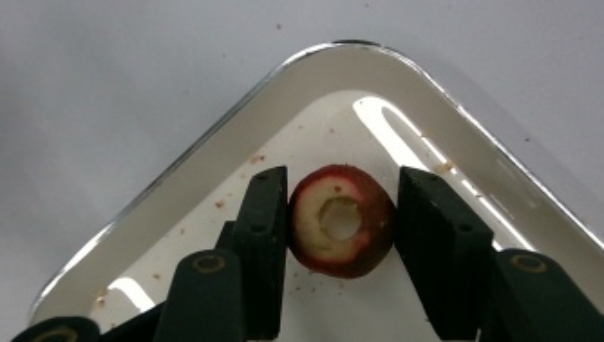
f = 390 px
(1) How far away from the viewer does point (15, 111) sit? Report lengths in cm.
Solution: The camera is 16 centimetres from point (15, 111).
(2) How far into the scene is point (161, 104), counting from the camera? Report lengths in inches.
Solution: Its depth is about 6 inches.
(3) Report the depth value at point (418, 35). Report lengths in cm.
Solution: It's about 13 centimetres away.
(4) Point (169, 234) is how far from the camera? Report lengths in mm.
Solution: Roughly 133 millimetres.
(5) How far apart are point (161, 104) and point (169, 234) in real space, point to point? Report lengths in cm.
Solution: I'd say 5 centimetres.
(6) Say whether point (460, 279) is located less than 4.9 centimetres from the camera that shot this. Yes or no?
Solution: No.
